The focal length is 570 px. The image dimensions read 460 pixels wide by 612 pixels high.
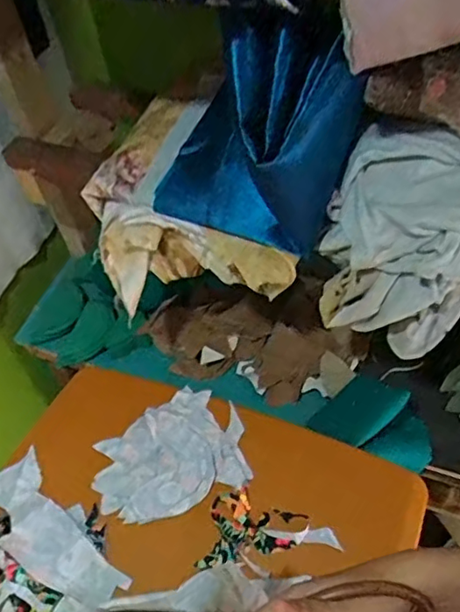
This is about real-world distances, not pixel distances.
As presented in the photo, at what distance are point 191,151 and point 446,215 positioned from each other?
0.869 ft

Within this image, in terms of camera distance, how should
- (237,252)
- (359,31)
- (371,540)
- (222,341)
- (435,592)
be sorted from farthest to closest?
(222,341)
(237,252)
(371,540)
(359,31)
(435,592)

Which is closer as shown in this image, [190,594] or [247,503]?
[190,594]

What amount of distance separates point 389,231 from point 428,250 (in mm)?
41

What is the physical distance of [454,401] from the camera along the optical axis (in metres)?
0.74

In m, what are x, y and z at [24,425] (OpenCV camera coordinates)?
(-0.386, 0.230, 1.058)

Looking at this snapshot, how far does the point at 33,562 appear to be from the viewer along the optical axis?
1.829ft

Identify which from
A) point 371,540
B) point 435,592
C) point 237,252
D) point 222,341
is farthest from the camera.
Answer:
point 222,341

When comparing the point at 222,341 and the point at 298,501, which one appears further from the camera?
the point at 222,341

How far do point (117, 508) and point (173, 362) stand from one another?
283 millimetres

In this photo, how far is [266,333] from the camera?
861 mm

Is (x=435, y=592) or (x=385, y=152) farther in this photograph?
(x=385, y=152)

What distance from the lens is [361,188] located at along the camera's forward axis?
1.921ft

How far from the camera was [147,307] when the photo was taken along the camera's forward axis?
2.900ft

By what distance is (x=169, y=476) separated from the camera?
62.3 cm

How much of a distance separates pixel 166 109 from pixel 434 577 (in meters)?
0.58

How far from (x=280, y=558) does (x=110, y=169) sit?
17.78 inches

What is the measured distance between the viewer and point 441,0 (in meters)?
0.44

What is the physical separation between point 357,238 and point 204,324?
0.33 metres

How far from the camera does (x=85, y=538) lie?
58.1 centimetres

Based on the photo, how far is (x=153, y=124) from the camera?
697 mm

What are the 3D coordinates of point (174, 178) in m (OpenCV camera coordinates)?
(-0.055, -0.124, 0.632)

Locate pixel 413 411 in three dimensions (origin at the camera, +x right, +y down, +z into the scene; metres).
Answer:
(0.250, 0.145, 0.748)
